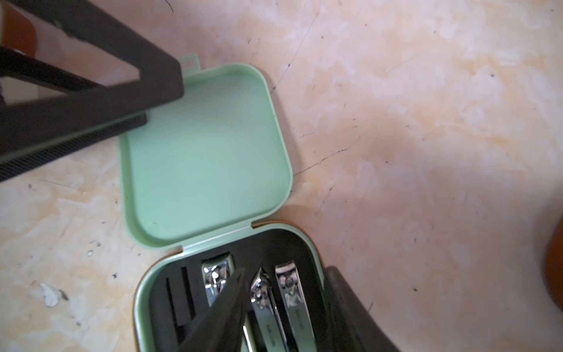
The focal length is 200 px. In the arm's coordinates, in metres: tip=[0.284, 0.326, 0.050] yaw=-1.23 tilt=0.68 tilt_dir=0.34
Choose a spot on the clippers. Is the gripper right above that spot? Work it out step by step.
Clippers: pixel (287, 292)
Going straight down, the gripper lands at: (282, 272)
Gap right in the picture ≈ 0.004 m
Gap up in the picture ≈ -0.011 m
Picture right, in the arm's axes = (cos(yaw), sin(yaw)) = (cos(-1.23), sin(-1.23)) = (0.334, -0.942)
Picture up, in the arm's axes = (-sin(yaw), cos(yaw)) = (0.942, 0.334)
Move = gap right * picture right + gap up * picture up = 0.004 * (0.334, -0.942) + (-0.011) * (0.942, 0.334) = (-0.009, -0.007) m
Goal = tip + move = (0.284, 0.326) + (-0.009, -0.007) = (0.275, 0.319) m
Length of the move = sqrt((-0.009)^2 + (-0.007)^2) = 0.011 m
Lined up (within 0.02 m)? 0.011 < 0.02, so yes
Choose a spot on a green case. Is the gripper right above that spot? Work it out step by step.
Green case: pixel (207, 152)
Going straight down, the gripper lands at: (282, 272)
Gap right in the picture ≈ -0.055 m
Gap up in the picture ≈ 0.073 m
Picture right, in the arm's axes = (cos(yaw), sin(yaw)) = (cos(-1.23), sin(-1.23)) = (0.334, -0.942)
Picture up, in the arm's axes = (-sin(yaw), cos(yaw)) = (0.942, 0.334)
Move = gap right * picture right + gap up * picture up = -0.055 * (0.334, -0.942) + 0.073 * (0.942, 0.334) = (0.050, 0.076) m
Goal = tip + move = (0.284, 0.326) + (0.050, 0.076) = (0.334, 0.402) m
Length of the move = sqrt(0.050^2 + 0.076^2) = 0.091 m
Lined up (within 0.02 m)? 0.091 >= 0.02, so no
